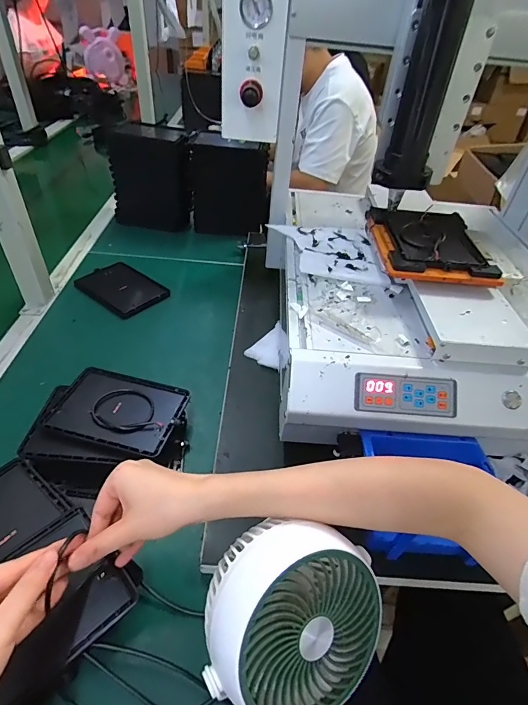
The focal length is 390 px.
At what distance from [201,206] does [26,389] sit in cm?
66.9

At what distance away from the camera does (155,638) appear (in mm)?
374

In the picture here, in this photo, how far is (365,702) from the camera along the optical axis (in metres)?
0.475

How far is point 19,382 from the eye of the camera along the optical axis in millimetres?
598

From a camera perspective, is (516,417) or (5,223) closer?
(516,417)

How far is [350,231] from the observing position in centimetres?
68.3

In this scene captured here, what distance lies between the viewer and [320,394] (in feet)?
1.433

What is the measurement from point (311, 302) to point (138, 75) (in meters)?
1.385

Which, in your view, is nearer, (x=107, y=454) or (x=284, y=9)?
(x=107, y=454)

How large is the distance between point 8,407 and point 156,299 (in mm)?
336

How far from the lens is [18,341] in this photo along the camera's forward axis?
0.666 meters

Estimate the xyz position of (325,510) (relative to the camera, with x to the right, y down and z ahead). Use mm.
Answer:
(52, 134, 330)

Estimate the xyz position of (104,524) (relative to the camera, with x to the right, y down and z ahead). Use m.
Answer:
(-0.144, 0.155, 0.350)

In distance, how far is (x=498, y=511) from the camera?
0.972ft

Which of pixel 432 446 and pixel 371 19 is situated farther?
pixel 371 19

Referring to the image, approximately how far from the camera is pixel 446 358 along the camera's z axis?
0.460 metres

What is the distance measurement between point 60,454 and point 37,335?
11.53 inches

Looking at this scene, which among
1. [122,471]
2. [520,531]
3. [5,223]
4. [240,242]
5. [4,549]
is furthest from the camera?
[240,242]

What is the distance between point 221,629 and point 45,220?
180.5cm

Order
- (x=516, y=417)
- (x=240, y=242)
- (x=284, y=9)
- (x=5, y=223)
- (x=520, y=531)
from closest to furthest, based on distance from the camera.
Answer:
(x=520, y=531)
(x=516, y=417)
(x=284, y=9)
(x=5, y=223)
(x=240, y=242)

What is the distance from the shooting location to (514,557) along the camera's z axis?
0.920 feet

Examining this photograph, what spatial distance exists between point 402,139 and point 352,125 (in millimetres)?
789

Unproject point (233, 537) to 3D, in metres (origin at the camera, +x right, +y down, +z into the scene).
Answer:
(-0.034, 0.203, 0.427)
